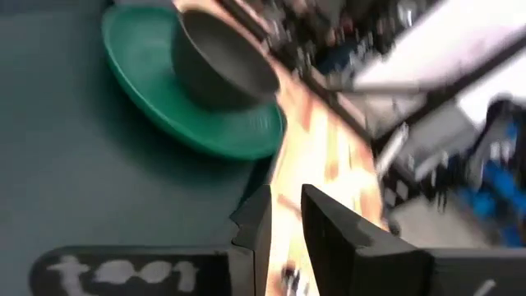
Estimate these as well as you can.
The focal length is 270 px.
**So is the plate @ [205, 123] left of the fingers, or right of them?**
Left.

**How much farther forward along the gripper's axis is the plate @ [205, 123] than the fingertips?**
About 9.5 inches.

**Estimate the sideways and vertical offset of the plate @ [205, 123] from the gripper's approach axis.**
Left: 3.5 inches and down: 1.2 inches.

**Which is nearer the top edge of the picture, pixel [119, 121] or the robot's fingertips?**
Pixel [119, 121].

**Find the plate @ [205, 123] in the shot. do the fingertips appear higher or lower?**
Lower.

